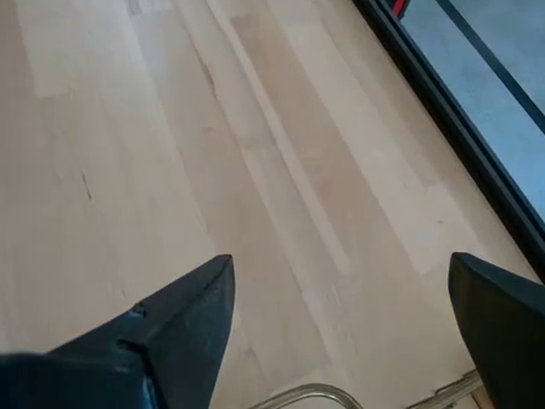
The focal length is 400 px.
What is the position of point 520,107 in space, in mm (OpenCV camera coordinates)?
(1052, -411, 1607)

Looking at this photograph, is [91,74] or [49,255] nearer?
[49,255]

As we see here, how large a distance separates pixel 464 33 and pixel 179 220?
1.935m

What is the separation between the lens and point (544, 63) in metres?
1.756

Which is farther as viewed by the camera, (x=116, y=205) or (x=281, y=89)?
(x=281, y=89)

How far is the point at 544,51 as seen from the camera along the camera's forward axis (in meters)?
1.792

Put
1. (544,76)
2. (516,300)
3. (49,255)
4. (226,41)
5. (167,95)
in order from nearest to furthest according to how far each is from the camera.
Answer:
(516,300) < (49,255) < (167,95) < (226,41) < (544,76)

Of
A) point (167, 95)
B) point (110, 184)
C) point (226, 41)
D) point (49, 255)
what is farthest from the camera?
point (226, 41)

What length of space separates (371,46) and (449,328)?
29.4 centimetres

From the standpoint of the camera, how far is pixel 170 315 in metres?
0.072

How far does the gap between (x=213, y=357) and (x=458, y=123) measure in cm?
35.3

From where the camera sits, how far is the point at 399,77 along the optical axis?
0.403 m

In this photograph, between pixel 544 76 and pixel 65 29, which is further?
pixel 544 76

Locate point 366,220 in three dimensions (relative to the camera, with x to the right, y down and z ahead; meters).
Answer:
(0.079, 0.014, 0.325)

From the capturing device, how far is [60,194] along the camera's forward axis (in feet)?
1.011

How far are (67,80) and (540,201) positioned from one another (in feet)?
5.160

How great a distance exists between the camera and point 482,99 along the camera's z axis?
1598mm

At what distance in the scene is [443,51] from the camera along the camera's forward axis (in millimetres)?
1703

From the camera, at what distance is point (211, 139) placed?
34.4 centimetres

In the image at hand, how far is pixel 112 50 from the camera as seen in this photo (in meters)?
0.377

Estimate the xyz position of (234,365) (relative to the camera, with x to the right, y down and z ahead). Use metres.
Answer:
(-0.025, 0.108, 0.267)

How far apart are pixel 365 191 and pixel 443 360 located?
5.73 inches

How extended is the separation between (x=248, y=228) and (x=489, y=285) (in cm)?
23.9
